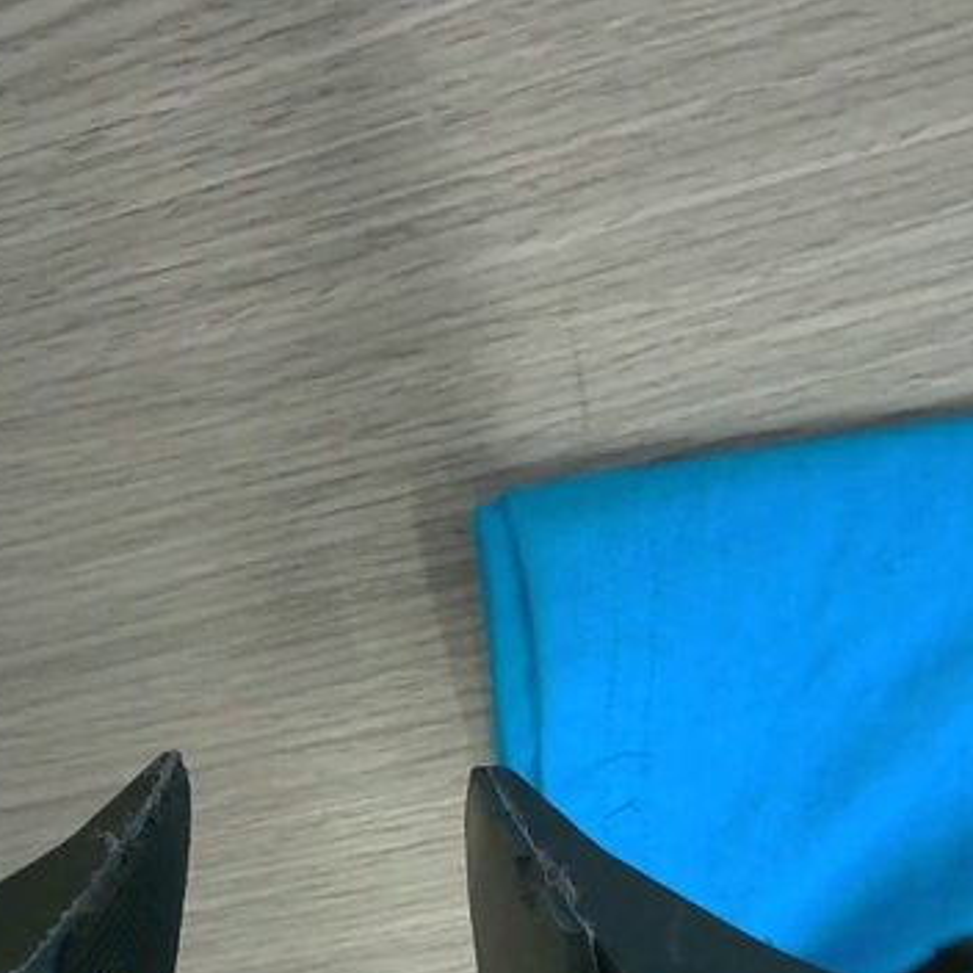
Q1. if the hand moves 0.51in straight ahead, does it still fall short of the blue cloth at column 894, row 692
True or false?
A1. true

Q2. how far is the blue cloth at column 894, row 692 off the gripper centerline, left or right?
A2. From here, 0.093m right.

